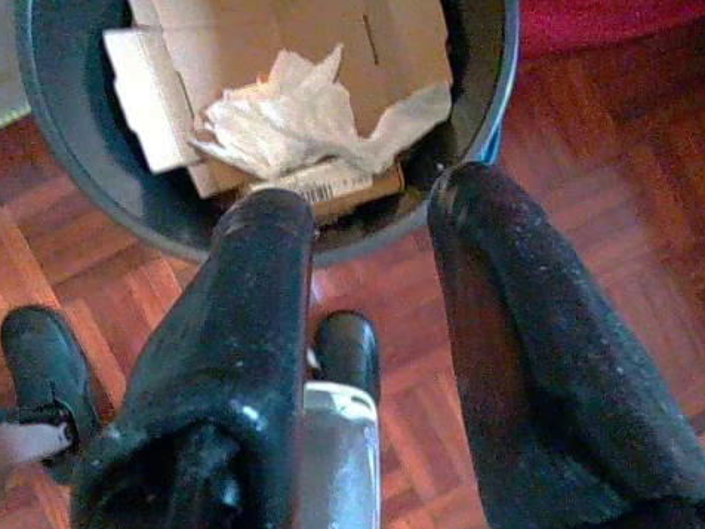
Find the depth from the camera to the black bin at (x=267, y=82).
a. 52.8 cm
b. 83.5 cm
a
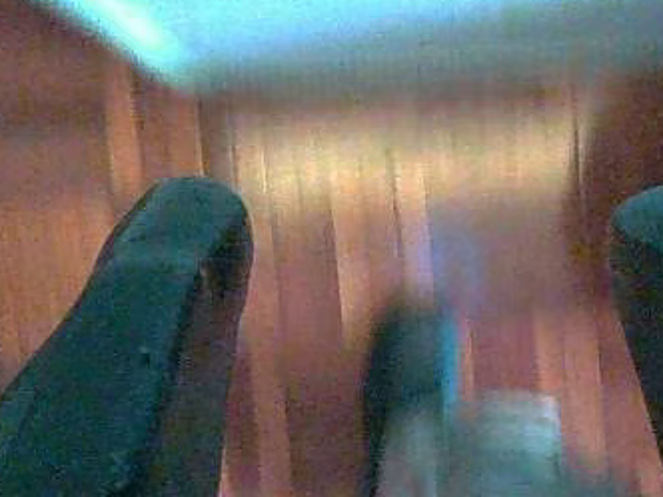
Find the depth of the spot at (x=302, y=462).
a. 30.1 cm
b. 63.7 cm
b
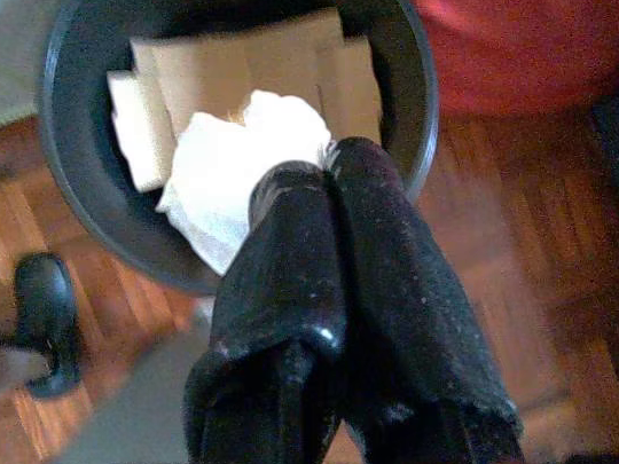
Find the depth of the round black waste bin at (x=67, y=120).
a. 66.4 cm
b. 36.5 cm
b
